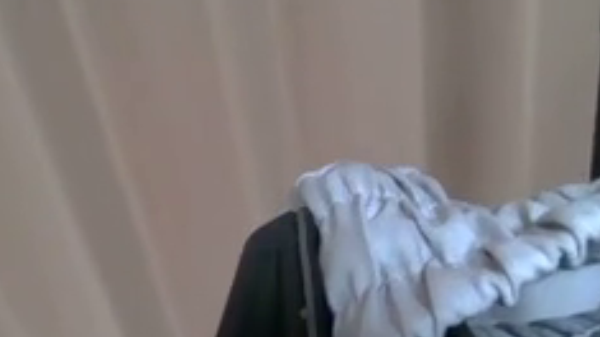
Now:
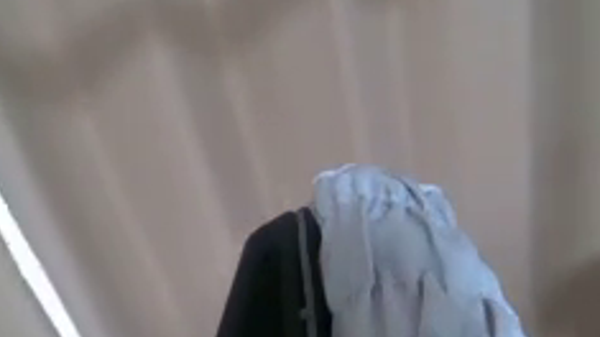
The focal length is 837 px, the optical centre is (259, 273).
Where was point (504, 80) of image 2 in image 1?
[394, 30]
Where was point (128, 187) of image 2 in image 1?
out of view
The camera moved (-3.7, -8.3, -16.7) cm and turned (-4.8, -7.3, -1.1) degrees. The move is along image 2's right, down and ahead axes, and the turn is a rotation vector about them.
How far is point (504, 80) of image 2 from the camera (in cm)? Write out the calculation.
Match in image 1: (394, 30)
Lens distortion: small
Without the rotation = (394, 30) rotated by (4.8, 7.3, 1.1) degrees = (518, -53)
Shift in y = -53 - 80 = -133 px
Pixels from centre = -53 - 273 = -326 px
Depth = (focal length · move down - pixels from centre · move ahead) / shift = (837 · (-8.3) - (-326) · (-16.7)) / (-133) = (-6947.1 - 5444.2) / (-133) = -12391.3 / (-133) = 93.2 cm
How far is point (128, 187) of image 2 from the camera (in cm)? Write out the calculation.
Match in image 1: out of view, so can't triangulate
Depth by eye ≈ 85.5 cm
